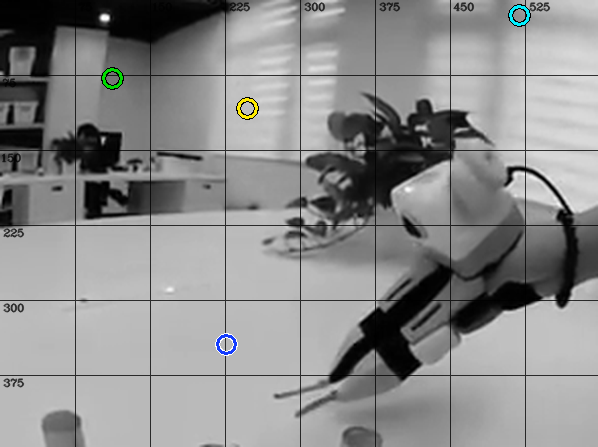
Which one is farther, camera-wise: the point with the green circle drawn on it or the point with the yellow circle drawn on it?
point with the green circle drawn on it
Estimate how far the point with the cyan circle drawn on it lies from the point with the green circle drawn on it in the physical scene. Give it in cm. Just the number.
478
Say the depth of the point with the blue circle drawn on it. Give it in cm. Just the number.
41
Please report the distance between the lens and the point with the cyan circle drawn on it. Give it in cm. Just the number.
225
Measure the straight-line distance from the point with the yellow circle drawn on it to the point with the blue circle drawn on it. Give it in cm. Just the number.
387
